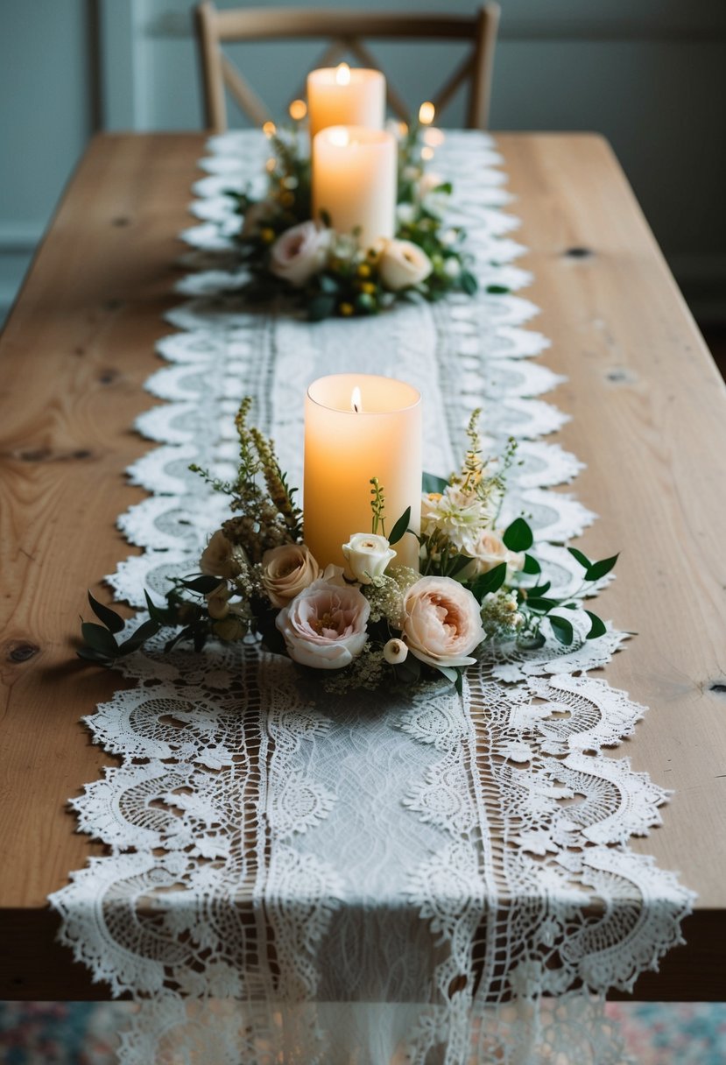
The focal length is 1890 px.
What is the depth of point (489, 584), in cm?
125.9
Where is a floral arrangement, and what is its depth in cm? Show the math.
Pixel: (369, 586)
Endpoints: (92, 599), (616, 560)
Size in the image = √((616 - 92)² + (599 - 560)²) = 525 px
Physical size ≈ 34.9 cm
Distance = focal length · physical size / size in the image = 1890 · 34.9 / 525 = 125.6 cm
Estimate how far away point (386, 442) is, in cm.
120.6
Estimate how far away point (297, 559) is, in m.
1.244
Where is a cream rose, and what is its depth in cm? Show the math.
Pixel: (325, 625)
Endpoints: (285, 645), (369, 603)
Size in the image = √((369 - 285)² + (645 - 603)²) = 94 px
Physical size ≈ 6.0 cm
Distance = focal length · physical size / size in the image = 1890 · 6.0 / 94 = 120.6 cm
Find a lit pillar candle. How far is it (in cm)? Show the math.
Pixel: (355, 457)
Endpoints: (343, 563), (366, 374)
Size in the image = √((366 - 343)² + (563 - 374)²) = 190 px
Physical size ≈ 12.4 cm
Distance = focal length · physical size / size in the image = 1890 · 12.4 / 190 = 123.3 cm
